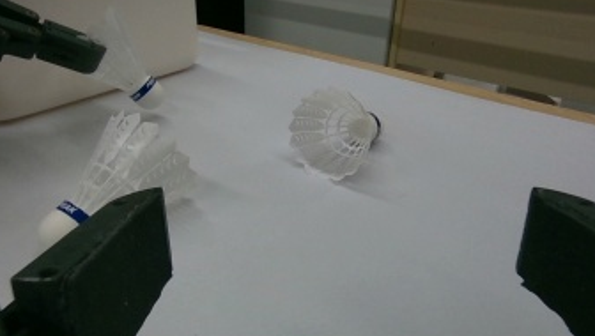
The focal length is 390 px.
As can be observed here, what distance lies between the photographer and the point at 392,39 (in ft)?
4.871

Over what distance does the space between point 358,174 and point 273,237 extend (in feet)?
0.292

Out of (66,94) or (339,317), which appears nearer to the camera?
(339,317)

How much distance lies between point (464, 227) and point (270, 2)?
1.685 meters

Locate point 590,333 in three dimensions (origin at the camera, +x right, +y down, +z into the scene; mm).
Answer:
(59, 33, 74)

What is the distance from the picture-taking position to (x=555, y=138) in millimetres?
329

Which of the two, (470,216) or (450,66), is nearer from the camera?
(470,216)

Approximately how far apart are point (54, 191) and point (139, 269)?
0.705ft

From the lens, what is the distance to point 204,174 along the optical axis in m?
0.272

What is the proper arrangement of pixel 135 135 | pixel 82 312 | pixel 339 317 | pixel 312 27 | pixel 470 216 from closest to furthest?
pixel 82 312 → pixel 339 317 → pixel 135 135 → pixel 470 216 → pixel 312 27

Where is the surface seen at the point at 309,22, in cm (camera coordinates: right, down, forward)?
(5.1, -61.9, 164.4)

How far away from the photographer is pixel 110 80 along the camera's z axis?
32.7cm

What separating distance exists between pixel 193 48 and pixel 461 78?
1.294 m

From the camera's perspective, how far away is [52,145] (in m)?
0.304

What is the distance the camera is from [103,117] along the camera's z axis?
35.1cm

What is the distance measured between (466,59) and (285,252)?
1.393 meters

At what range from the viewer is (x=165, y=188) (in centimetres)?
22.1

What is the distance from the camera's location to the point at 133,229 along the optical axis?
0.075 metres

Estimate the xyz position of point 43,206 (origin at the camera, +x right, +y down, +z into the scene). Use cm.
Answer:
(-15.6, 2.3, 23.9)

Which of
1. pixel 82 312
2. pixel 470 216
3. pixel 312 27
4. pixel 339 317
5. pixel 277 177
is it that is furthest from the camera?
pixel 312 27

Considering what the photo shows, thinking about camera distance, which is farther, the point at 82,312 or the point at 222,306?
the point at 222,306

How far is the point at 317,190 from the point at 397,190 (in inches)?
2.14

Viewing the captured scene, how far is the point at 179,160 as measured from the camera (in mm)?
218
